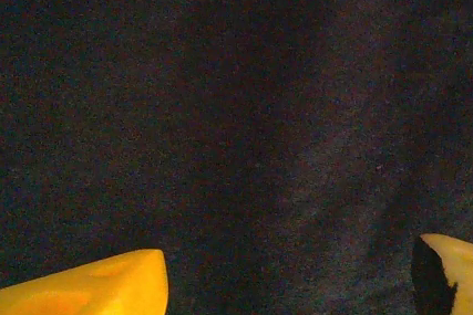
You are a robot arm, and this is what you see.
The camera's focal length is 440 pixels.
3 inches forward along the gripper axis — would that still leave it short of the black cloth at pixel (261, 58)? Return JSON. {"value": false}
